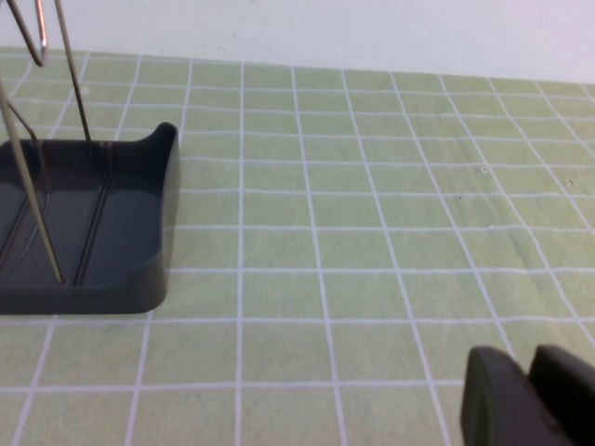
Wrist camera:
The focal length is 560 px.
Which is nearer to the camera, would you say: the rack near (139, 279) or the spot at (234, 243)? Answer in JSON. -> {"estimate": "rack near (139, 279)"}
